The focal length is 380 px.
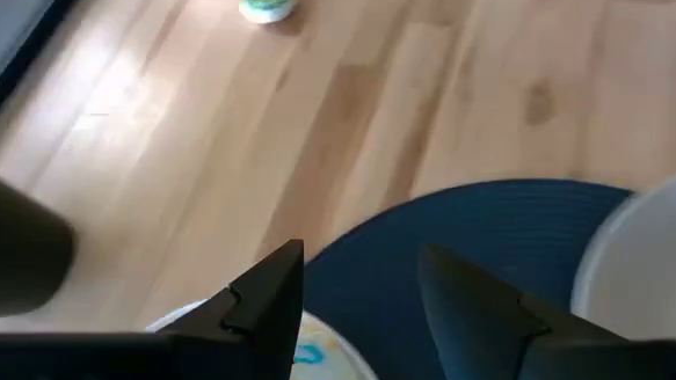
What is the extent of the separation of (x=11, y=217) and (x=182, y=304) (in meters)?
0.12

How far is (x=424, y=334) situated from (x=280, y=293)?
176 millimetres

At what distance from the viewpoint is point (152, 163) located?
310mm

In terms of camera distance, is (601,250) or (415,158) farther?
(415,158)

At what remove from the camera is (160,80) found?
34.4cm

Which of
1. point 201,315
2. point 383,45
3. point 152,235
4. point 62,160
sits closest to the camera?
point 201,315

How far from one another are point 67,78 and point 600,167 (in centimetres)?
46.6

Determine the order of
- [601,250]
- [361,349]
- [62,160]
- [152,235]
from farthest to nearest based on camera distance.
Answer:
[62,160] > [152,235] > [361,349] > [601,250]

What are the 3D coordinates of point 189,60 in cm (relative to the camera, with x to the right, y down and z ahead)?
(-13.7, -11.9, 34.6)

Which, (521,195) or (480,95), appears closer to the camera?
(521,195)

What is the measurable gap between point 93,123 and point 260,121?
0.17 m

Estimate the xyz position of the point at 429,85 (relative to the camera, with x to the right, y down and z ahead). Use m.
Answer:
(0.070, -0.080, 0.288)

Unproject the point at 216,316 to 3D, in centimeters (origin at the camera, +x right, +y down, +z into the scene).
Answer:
(-2.0, 2.1, 6.2)

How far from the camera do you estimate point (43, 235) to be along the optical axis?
10.29 inches

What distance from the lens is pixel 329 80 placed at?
0.31 m

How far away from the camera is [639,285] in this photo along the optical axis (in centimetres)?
20.1

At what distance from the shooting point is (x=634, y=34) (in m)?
0.27

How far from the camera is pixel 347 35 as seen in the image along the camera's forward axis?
12.64 inches

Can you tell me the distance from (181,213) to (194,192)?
0.02 m

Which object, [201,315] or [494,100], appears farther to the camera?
[494,100]

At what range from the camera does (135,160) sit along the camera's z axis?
12.41 inches

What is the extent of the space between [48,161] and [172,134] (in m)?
0.12

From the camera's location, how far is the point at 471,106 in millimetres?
275
